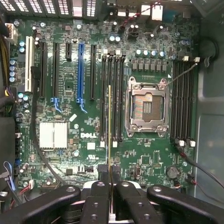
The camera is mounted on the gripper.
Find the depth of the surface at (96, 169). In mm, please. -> I'd say 314 mm.
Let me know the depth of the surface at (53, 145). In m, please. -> 0.29 m or so.
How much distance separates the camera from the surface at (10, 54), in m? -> Its depth is about 0.29 m.
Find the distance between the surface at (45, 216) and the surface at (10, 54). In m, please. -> My estimate is 0.28 m.
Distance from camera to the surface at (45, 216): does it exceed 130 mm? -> no
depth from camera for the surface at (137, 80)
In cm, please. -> Roughly 32 cm from the viewpoint.
